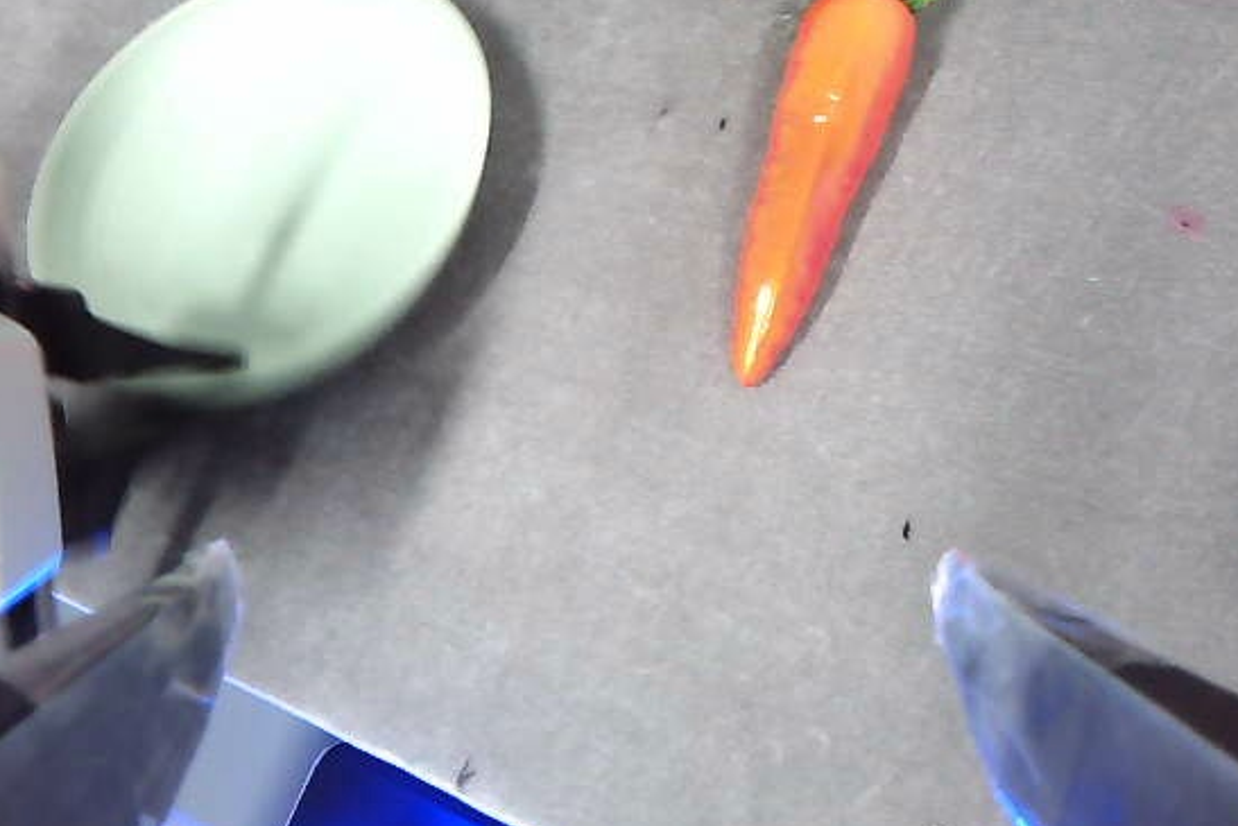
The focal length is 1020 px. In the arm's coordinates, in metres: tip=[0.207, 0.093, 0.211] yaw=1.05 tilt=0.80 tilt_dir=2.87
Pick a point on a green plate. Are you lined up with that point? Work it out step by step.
Green plate: pixel (256, 182)
Spot straight below the gripper: (747, 715)
Offset right in the picture ≈ -0.198 m
Offset up in the picture ≈ 0.220 m
Picture right, in the arm's axes = (cos(yaw), sin(yaw)) = (cos(1.05), sin(1.05)) = (0.498, 0.867)
Picture up, in the arm's axes = (-sin(yaw), cos(yaw)) = (-0.867, 0.498)
Move = offset right × picture right + offset up × picture up = -0.198 × (0.498, 0.867) + 0.220 × (-0.867, 0.498) = (-0.289, -0.062) m
Goal = tip + move = (0.207, 0.093) + (-0.289, -0.062) = (-0.082, 0.031) m
Distance to move = √((-0.289)² + (-0.062)²) = 0.296 m
Lined up (within 0.02 m)? 0.296 ≥ 0.02, so no
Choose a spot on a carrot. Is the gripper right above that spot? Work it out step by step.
Carrot: pixel (845, 75)
Spot straight below the gripper: (747, 715)
Offset right in the picture ≈ 0.047 m
Offset up in the picture ≈ 0.196 m
Picture right, in the arm's axes = (cos(yaw), sin(yaw)) = (cos(1.05), sin(1.05)) = (0.498, 0.867)
Picture up, in the arm's axes = (-sin(yaw), cos(yaw)) = (-0.867, 0.498)
Move = offset right × picture right + offset up × picture up = 0.047 × (0.498, 0.867) + 0.196 × (-0.867, 0.498) = (-0.147, 0.138) m
Goal = tip + move = (0.207, 0.093) + (-0.147, 0.138) = (0.060, 0.231) m
Distance to move = √((-0.147)² + 0.138²) = 0.202 m
Lined up (within 0.02 m)? 0.202 ≥ 0.02, so no
